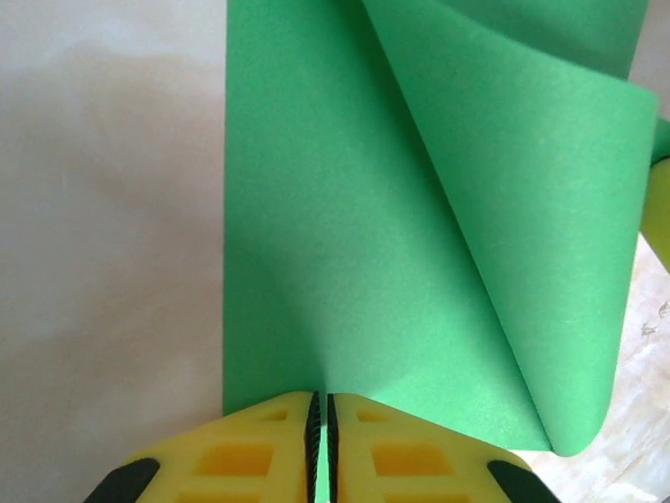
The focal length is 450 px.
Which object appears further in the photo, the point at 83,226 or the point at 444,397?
the point at 444,397

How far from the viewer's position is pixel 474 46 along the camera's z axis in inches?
2.53

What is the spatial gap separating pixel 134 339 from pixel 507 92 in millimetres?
68

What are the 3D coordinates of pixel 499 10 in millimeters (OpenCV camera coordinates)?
(30, -44, 83)

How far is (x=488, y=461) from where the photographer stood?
0.213 ft

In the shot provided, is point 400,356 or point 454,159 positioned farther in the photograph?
point 400,356

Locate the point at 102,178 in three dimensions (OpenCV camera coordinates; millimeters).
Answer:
(-31, -10, 59)

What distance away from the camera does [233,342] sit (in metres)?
0.079

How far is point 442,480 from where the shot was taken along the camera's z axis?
60 mm

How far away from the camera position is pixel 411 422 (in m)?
0.077

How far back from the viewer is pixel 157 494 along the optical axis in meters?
0.056

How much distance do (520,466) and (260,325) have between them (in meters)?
0.046

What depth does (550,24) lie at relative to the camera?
90mm

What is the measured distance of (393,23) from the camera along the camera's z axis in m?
0.066

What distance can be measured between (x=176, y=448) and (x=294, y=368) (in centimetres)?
2.7

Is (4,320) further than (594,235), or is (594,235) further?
(594,235)

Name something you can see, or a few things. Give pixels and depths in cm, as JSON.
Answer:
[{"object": "paper", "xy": [419, 201], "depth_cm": 8.8}]

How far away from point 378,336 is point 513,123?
4.9 cm
